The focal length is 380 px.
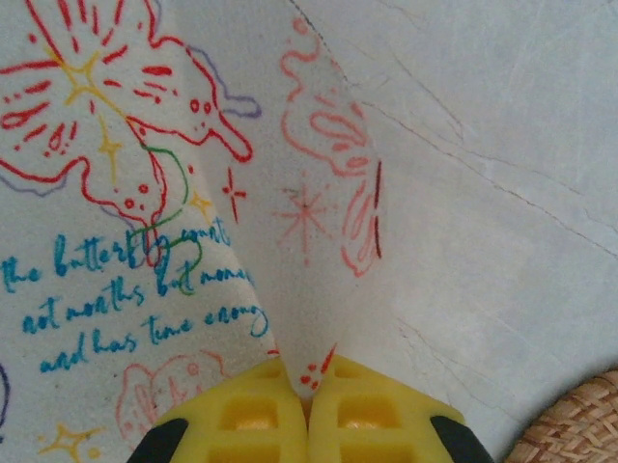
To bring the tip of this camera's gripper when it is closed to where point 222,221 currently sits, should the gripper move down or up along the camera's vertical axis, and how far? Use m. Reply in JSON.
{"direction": "up", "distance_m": 0.038}

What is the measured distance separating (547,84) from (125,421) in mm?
135

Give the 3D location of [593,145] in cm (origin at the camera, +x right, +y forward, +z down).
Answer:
(7.7, 10.0, -2.3)

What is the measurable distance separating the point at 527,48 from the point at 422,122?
3.2cm

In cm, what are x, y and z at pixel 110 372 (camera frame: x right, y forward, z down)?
(-4.6, 8.9, 3.3)

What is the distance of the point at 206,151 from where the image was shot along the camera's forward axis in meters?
0.08

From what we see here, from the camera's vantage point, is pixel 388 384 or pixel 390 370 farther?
pixel 390 370

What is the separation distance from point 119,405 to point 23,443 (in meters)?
0.02

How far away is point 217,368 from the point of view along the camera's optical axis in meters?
0.10

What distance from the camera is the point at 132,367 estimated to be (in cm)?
9.0

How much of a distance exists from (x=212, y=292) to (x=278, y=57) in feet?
0.17

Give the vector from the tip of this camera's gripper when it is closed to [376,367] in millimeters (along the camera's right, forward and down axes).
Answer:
(19, 8, 1)

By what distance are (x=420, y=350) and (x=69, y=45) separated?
0.11 metres

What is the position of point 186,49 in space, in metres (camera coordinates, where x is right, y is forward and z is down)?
(-0.023, 0.073, -0.035)

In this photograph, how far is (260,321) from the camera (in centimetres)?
9.2

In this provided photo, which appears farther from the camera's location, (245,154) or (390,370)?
(390,370)

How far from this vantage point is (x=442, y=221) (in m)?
0.10

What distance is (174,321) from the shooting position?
0.296 ft

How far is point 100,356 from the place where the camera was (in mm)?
88

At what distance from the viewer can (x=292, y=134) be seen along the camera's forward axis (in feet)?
0.23

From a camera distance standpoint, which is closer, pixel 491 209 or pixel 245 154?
pixel 245 154

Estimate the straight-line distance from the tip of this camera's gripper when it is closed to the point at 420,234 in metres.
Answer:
0.04

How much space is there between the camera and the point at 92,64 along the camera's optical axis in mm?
75

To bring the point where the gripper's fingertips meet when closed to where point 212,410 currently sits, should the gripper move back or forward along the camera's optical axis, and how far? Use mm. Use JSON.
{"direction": "back", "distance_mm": 27}

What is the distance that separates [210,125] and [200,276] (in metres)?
0.04
